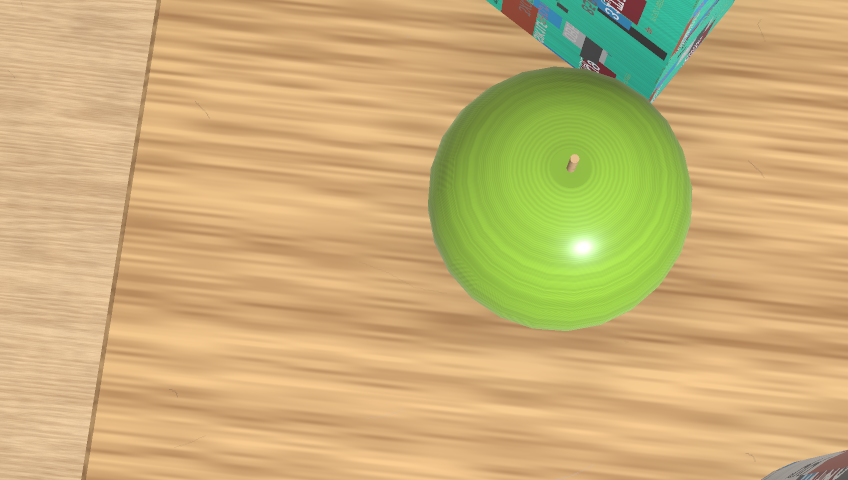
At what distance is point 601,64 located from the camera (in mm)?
469

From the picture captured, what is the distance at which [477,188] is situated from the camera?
0.413 metres

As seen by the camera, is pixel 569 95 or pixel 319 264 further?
pixel 319 264

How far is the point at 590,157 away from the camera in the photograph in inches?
16.04

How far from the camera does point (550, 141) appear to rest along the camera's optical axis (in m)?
0.409

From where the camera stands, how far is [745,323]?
1.550ft

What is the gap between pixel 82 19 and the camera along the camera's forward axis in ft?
4.355

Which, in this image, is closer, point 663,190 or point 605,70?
point 663,190

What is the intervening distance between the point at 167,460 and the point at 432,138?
136 mm

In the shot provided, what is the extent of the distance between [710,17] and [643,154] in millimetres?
65

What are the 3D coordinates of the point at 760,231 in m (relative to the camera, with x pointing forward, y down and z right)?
(0.479, -0.003, 0.111)

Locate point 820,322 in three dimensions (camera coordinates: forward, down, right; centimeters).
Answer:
(47.2, 2.7, 12.9)

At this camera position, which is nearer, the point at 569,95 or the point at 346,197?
the point at 569,95

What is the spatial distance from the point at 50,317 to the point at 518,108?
0.930 metres

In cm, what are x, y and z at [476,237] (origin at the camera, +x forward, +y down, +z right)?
(41.5, -0.1, 1.5)

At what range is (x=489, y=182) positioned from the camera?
0.412 meters

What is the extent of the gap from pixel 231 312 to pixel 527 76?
126 millimetres

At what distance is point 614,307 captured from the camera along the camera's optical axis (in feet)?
1.394

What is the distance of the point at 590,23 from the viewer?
0.446 m

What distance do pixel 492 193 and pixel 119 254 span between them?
0.138m
